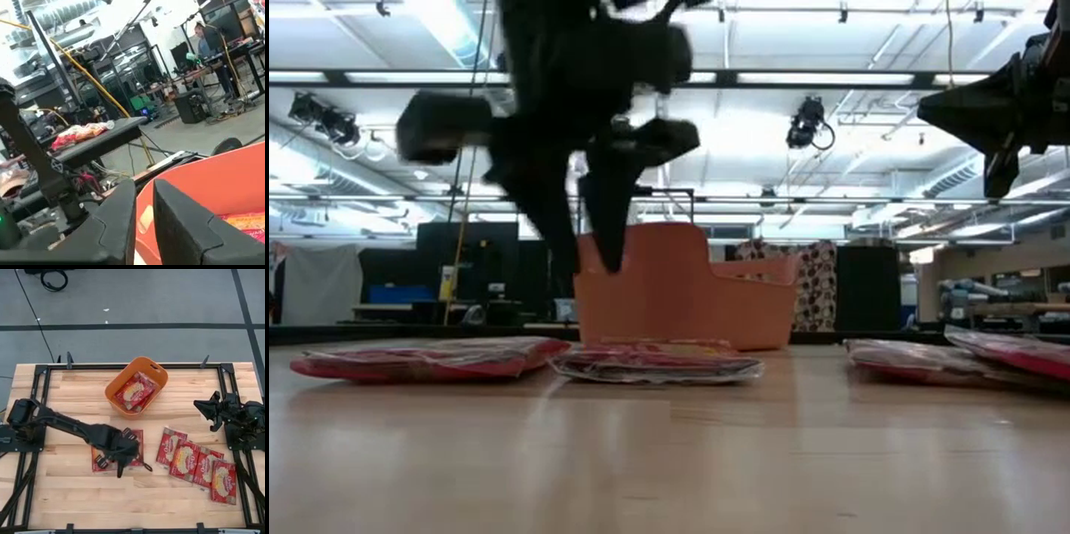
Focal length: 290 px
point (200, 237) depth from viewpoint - 0.06 m
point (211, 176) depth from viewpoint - 0.45 m
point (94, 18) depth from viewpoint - 4.72 m
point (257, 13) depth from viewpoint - 3.76 m
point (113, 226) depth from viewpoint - 0.07 m
